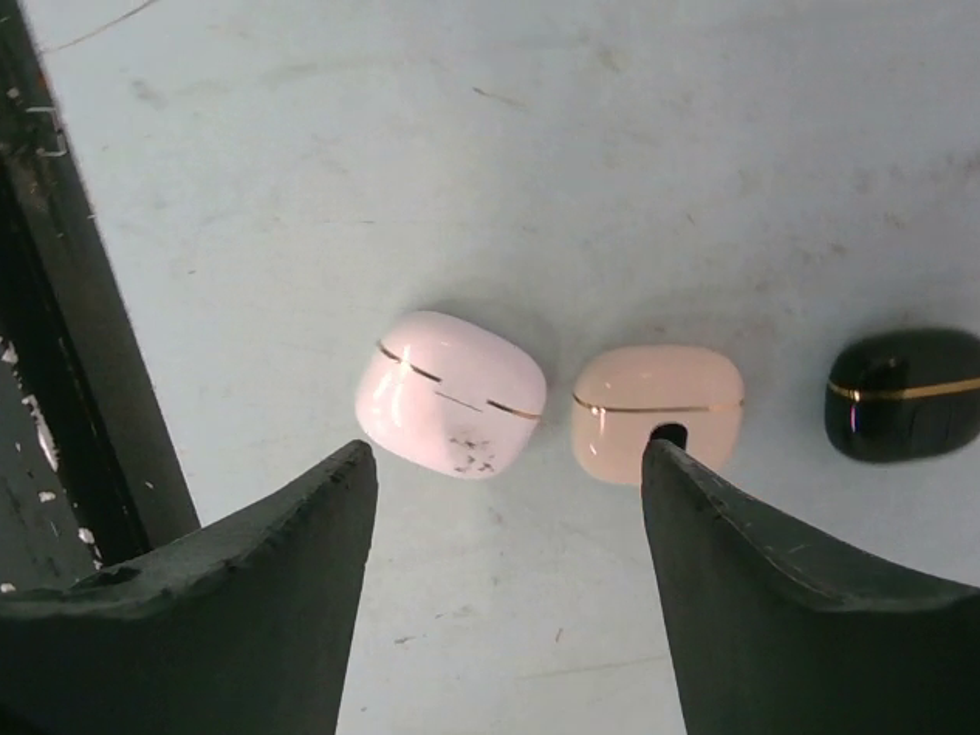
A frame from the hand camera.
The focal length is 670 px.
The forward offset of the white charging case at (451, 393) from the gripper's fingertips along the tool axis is 3.6 cm.
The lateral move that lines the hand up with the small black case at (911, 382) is 12.6 cm right.
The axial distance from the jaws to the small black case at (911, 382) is 4.7 cm.
